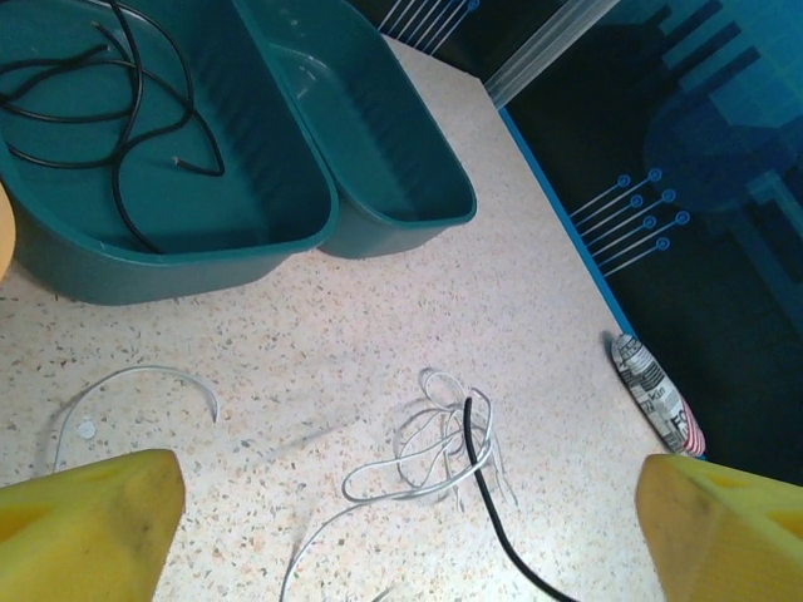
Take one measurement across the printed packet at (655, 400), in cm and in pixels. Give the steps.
Physical size ≈ 4.8 cm
Edges: (642, 409), (675, 387)
Apparent size = sqrt((675 - 642)^2 + (409 - 387)^2) = 40 px
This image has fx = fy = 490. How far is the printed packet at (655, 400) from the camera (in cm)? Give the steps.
Depth = focal length * physical size / apparent size = 490 * 4.8 / 40 = 58.8 cm
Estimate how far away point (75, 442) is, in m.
0.20
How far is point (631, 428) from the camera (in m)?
0.55
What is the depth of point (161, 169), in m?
0.30
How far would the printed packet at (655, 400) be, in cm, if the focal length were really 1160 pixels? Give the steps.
Depth = focal length * physical size / apparent size = 1160 * 4.8 / 40 = 139.2 cm
